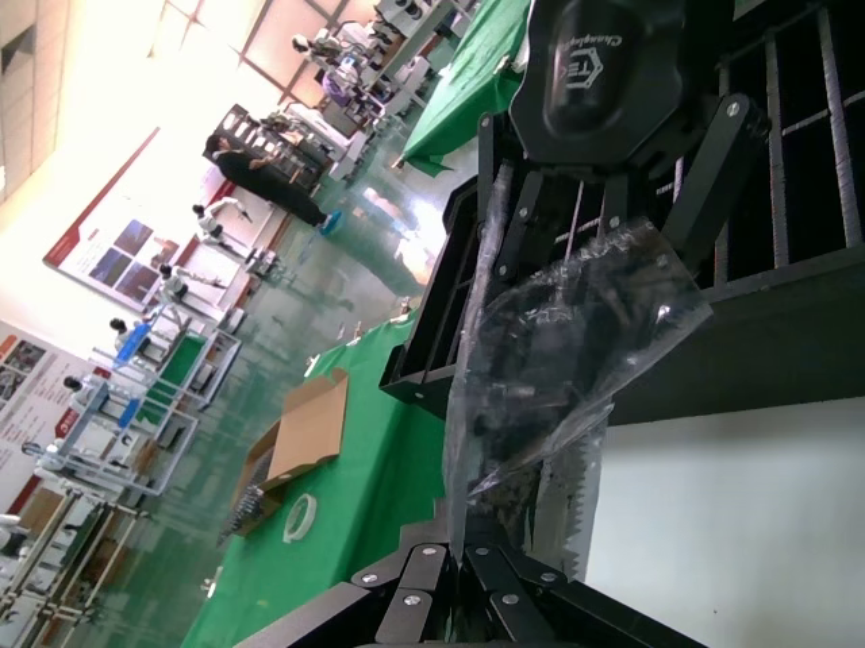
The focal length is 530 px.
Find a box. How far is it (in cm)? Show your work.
Pixel: (304, 439)
Endpoints: (237, 533), (347, 374)
Span in the image = sqrt((347 - 237)^2 + (533 - 374)^2) = 193 px
Actual span: about 43.9 cm
Depth = focal length * actual span / span in the image = 530 * 43.9 / 193 = 120.6 cm
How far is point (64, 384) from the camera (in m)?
6.472
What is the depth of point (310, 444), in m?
1.120
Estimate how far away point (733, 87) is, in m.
0.455
